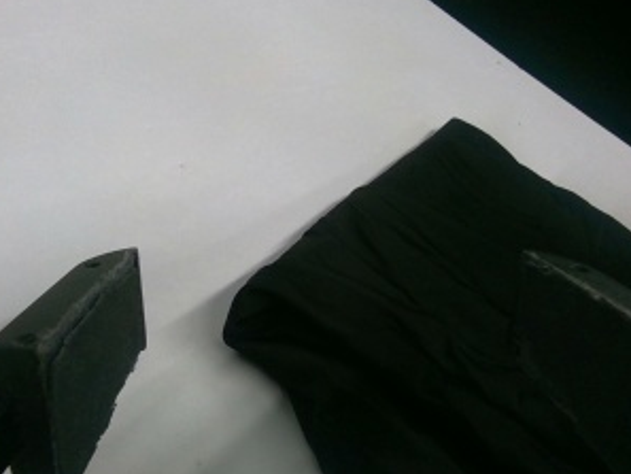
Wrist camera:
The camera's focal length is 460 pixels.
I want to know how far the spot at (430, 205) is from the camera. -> 0.225 m
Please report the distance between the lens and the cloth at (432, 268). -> 0.188 m
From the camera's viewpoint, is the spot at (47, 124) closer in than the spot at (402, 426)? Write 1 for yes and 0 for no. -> 0
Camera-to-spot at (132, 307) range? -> 0.084 m
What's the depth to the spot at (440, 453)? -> 0.129 m
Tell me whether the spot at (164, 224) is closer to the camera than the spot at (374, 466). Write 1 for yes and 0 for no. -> 0
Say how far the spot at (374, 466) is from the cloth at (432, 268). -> 0.092 m
